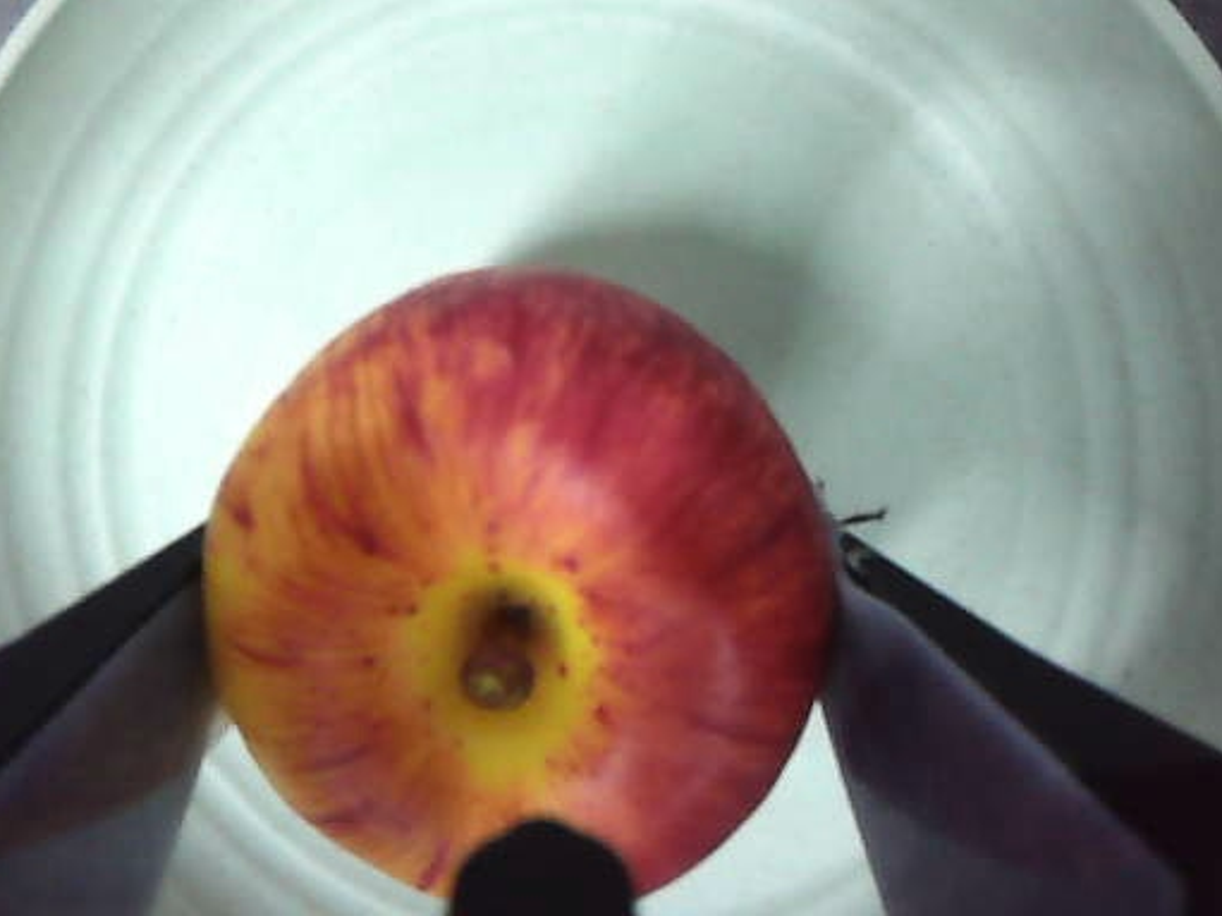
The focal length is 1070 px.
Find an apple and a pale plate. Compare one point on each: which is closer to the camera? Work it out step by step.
Apple: pixel (520, 568), depth ~ 9.7 cm
Pale plate: pixel (742, 44), depth ~ 16.1 cm
Comparison: 9.7 < 16.1
Closer to the camera: apple
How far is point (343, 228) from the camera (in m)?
0.175
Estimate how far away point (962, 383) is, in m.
0.160
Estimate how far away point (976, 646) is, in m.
0.099
